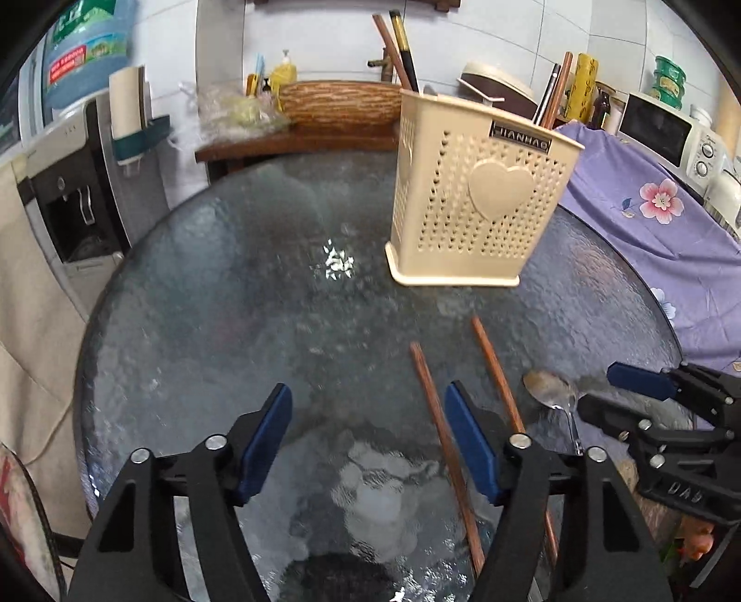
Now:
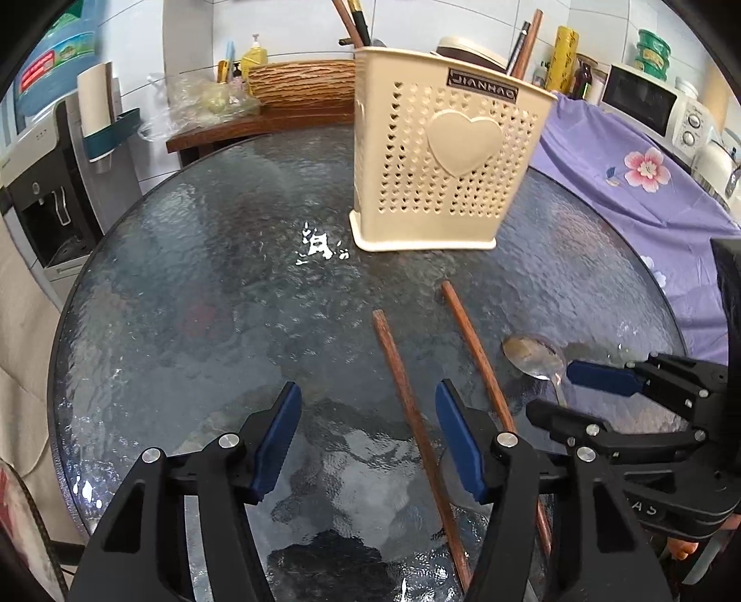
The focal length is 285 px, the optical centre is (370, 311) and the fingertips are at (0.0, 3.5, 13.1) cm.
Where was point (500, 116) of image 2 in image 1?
[534, 166]
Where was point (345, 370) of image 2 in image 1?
[383, 396]
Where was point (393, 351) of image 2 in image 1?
[429, 381]
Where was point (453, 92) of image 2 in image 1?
[494, 143]
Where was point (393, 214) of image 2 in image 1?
[430, 252]
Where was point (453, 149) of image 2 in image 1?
[490, 195]
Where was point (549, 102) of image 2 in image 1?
[577, 151]
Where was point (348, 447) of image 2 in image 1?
[382, 467]
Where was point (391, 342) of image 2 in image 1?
[427, 372]
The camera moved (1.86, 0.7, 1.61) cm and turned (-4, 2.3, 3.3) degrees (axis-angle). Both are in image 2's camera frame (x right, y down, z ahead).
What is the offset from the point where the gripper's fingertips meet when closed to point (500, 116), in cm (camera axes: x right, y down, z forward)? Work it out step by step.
Match in image 1: (534, 166)
Lens distortion: too large to triangulate
Depth ≈ 14.4 cm
Right of the camera ≈ 8.9 cm
Down from the camera ≈ -13.2 cm
Offset = (right, down, depth) − fingertips = (8.9, -13.2, 14.4) − (0.0, 3.5, 13.1) = (8.9, -16.7, 1.3) cm
Between the fingers? no
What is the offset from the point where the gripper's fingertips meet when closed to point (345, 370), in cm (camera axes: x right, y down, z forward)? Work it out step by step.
Match in image 1: (383, 396)
Lens distortion: small
Corrected for the turn = (383, 396) rotated by (4, -2.3, -3.3) degrees = (376, 374)
Shift in x = 376 − 345 = 31 px
Pixels from centre = 376 − 370 = 6 px
Depth = (focal length × move right − pixels from centre × move ahead) ÷ shift = (285 × 1.86 − 6 × 1.61) ÷ 31 = (530.1 − 9.66) ÷ 31 = 520.44 ÷ 31 = 16.8 cm
Right of the camera = (x − centre x) × depth ÷ focal length = (345 − 370) × 16.8 ÷ 285 = -1.5 cm
Down from the camera = (y − centre y) × depth ÷ focal length = (370 − 311) × 16.8 ÷ 285 = 3.5 cm
Offset = (right, down, depth) − fingertips = (-1.5, 3.5, 16.8) − (0.0, 3.5, 13.1) = (-1.5, 0.0, 3.7) cm
Between the fingers? no
